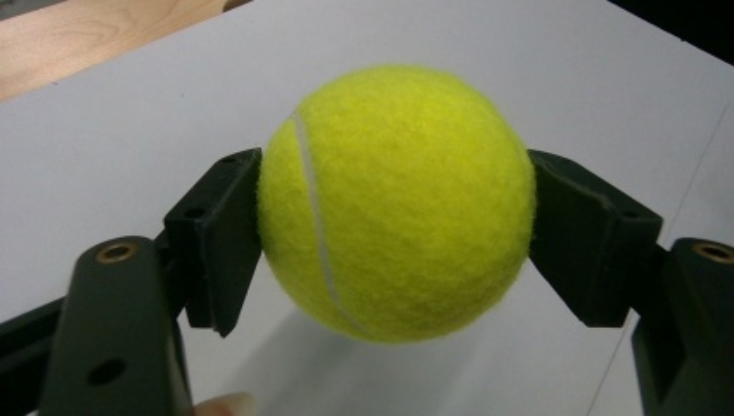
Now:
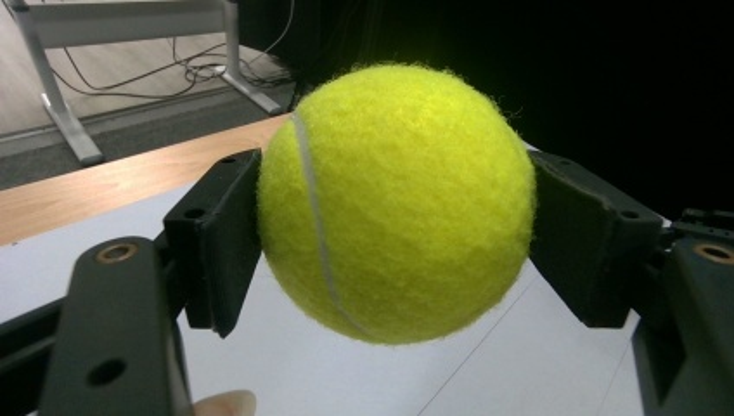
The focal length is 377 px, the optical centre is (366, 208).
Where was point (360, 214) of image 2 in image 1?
moved
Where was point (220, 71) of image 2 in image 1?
out of view
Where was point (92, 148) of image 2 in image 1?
out of view
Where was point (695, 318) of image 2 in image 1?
on the gripper
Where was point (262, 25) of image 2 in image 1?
out of view
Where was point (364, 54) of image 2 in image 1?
out of view
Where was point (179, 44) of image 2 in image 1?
out of view
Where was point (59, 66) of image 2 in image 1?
out of view
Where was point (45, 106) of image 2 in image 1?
out of view
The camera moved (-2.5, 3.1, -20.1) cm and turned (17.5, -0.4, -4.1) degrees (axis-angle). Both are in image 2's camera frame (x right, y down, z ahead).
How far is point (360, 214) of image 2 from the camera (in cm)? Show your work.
In image 1: it moved, so can't triangulate
Estimated depth ≈ 6.2 cm
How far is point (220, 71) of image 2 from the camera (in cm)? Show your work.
In image 1: out of view, so can't triangulate
Estimated depth ≈ 206.3 cm
